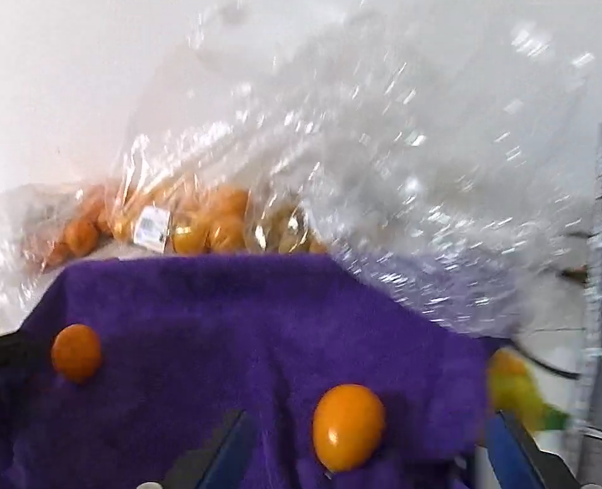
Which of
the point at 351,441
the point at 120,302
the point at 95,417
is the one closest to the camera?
the point at 351,441

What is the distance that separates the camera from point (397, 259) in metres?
0.221

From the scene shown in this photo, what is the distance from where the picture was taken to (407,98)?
253 mm

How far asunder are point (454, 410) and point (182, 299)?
0.678 ft

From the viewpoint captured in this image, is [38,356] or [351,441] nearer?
[351,441]

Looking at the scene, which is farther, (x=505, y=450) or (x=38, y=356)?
(x=38, y=356)

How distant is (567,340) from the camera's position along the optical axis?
194mm

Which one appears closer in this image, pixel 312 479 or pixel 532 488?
pixel 532 488

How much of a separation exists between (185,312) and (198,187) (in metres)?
0.132

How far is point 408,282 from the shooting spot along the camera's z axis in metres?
0.208

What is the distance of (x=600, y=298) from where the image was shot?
0.570ft

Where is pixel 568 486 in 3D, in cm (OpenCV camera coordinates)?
(5.6, 5.0, 5.6)

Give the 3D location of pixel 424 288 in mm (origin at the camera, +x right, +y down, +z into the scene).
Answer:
(67, 23, 201)

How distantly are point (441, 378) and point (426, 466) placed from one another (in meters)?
0.043

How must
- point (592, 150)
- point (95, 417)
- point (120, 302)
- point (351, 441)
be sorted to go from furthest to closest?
point (592, 150) → point (120, 302) → point (95, 417) → point (351, 441)

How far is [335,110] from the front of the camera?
0.277 m

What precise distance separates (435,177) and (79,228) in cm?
37.4

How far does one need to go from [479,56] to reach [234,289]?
0.294 meters

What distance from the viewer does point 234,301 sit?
0.875 ft

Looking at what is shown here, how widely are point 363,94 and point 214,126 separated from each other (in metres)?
0.156

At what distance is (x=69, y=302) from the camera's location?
0.298 metres

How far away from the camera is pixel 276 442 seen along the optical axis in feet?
0.579

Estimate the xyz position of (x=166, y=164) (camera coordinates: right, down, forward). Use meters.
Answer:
(-0.136, -0.083, 0.372)
